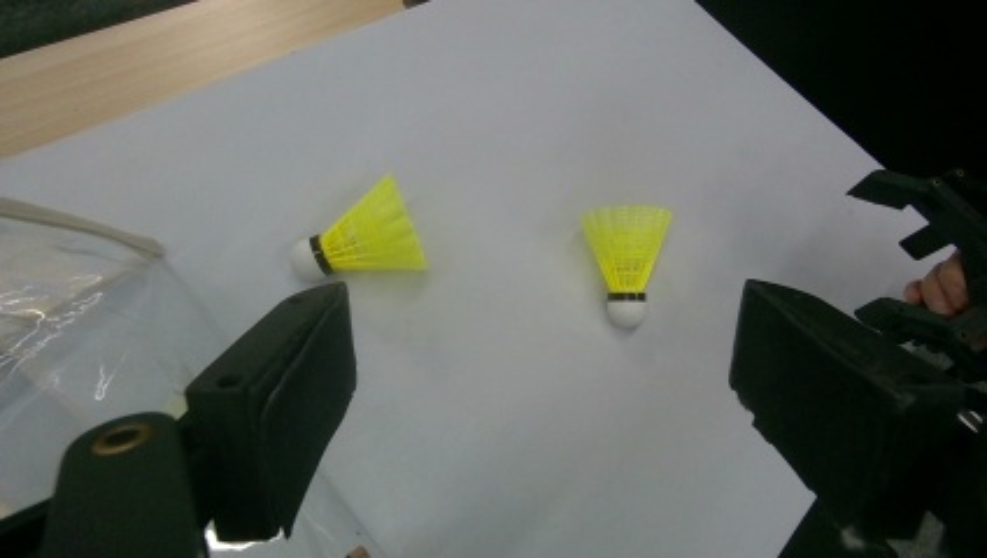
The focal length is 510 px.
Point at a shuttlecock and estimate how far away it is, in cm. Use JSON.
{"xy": [625, 229], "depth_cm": 33.9}
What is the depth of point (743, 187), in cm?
44.5
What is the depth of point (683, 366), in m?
0.362
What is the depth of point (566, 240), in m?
0.381
